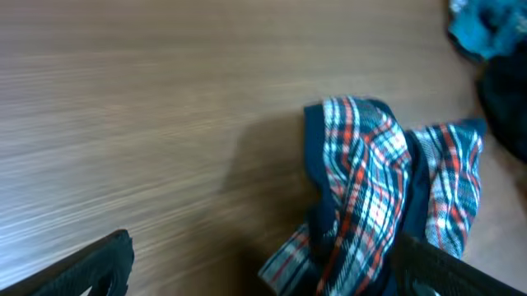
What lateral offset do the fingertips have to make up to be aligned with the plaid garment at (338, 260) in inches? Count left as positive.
-1.9
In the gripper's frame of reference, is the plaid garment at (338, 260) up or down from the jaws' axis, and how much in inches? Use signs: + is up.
-2.5
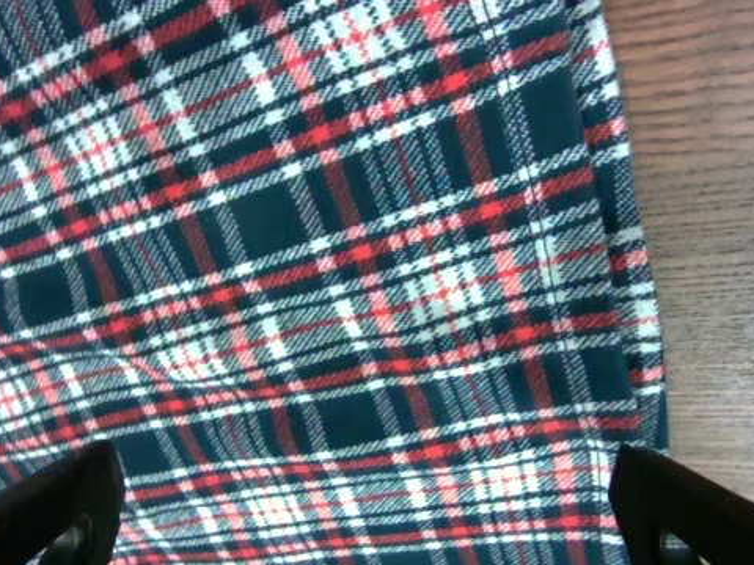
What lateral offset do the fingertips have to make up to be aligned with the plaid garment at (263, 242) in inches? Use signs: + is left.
1.4
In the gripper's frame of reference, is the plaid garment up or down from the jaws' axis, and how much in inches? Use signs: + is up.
0.7
